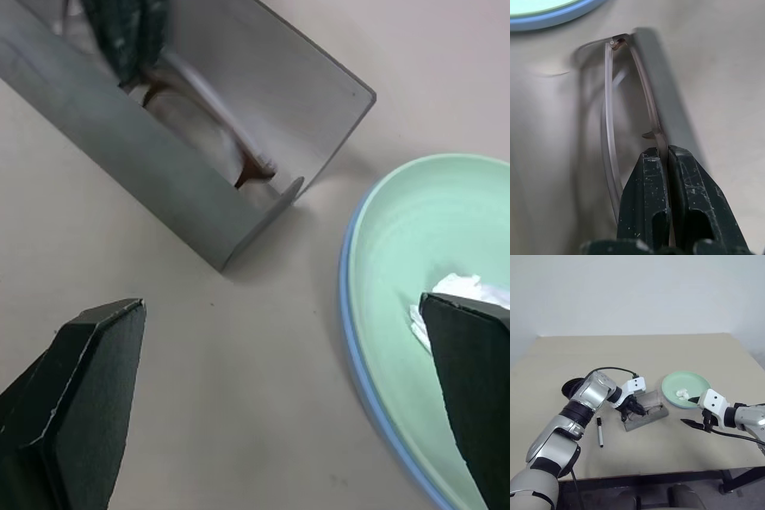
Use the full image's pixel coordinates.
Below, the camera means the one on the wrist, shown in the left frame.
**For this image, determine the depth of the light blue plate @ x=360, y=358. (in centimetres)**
17.4 cm

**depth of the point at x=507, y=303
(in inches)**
9.7 in

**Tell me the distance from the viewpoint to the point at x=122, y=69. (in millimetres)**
186 mm

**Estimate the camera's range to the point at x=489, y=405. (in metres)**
0.080 m

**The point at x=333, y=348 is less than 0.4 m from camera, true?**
Yes

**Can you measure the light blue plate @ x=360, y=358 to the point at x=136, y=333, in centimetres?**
10.1 cm

